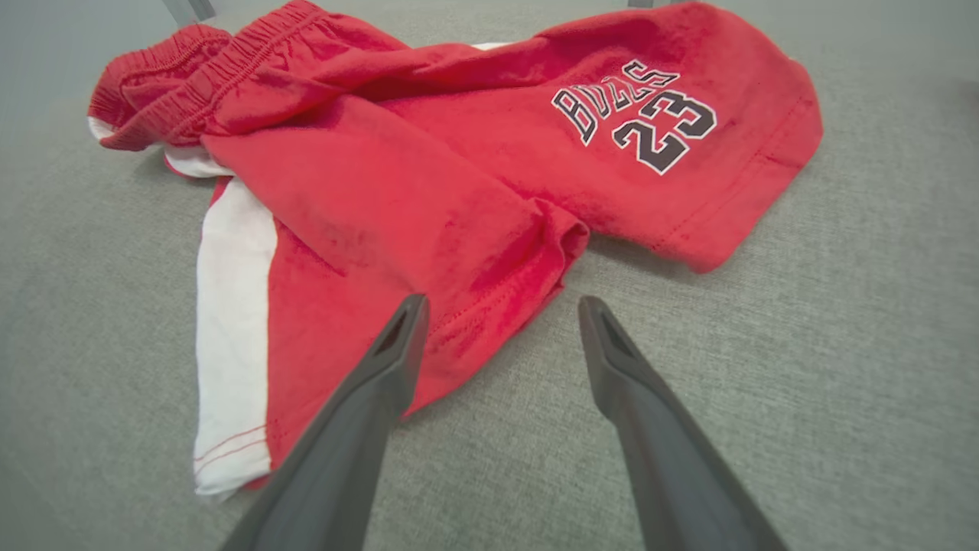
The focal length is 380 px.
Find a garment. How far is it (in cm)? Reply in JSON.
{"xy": [430, 161], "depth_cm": 14.3}
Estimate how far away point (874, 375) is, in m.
0.11
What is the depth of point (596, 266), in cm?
14.4
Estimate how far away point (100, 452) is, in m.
0.14
